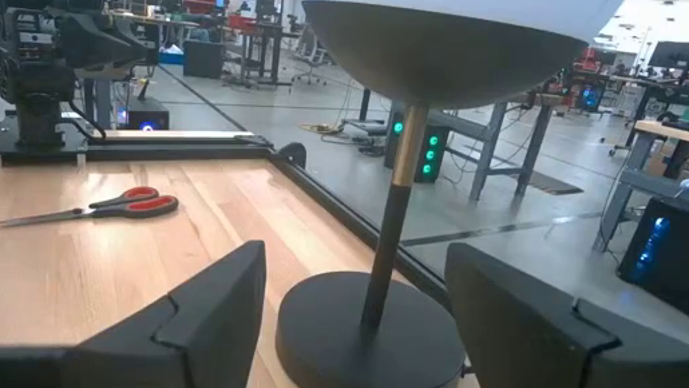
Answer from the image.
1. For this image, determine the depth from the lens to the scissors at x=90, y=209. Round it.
51 centimeters
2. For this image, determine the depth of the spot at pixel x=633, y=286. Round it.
255 centimeters
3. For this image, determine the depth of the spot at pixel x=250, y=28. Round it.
510 centimeters
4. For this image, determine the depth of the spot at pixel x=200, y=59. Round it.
496 centimeters
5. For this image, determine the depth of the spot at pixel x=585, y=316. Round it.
7 centimeters
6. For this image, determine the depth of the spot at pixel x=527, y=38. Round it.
22 centimeters
